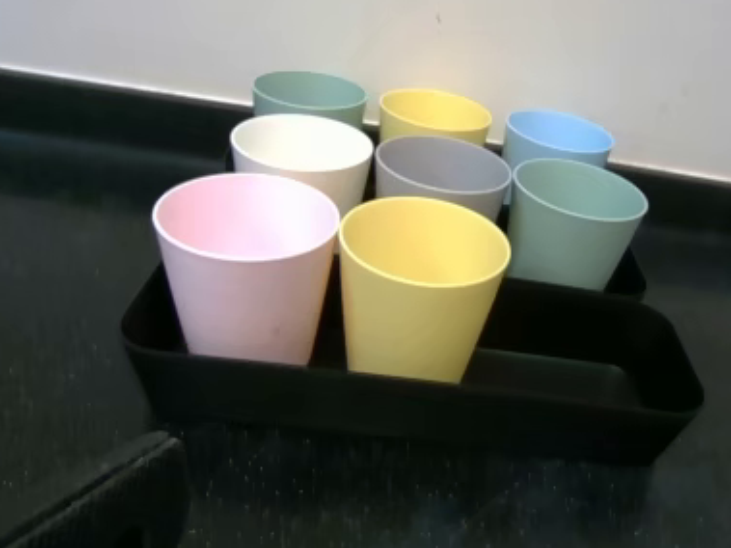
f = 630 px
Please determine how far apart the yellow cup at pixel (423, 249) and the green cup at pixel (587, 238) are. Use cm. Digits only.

8.8

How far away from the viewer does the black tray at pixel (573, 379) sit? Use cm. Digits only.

34.5

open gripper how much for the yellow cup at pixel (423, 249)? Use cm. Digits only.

6.5

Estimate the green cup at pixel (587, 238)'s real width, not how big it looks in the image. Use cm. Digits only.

6.6

